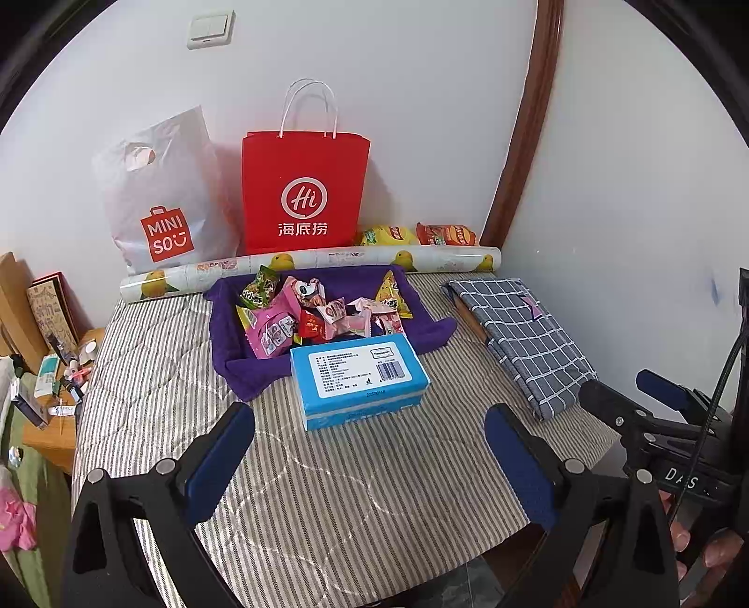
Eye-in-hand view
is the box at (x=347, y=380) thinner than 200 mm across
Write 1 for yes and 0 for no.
1
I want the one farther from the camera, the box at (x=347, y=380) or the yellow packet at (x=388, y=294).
the yellow packet
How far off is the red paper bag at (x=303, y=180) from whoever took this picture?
449 mm
